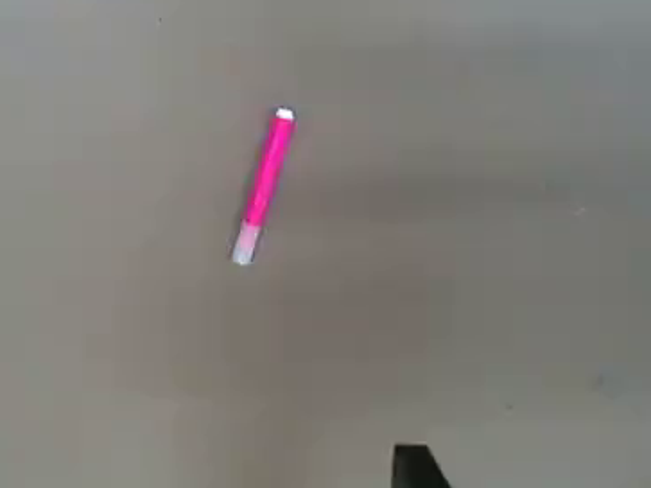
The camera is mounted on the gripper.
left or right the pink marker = right
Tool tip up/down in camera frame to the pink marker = up
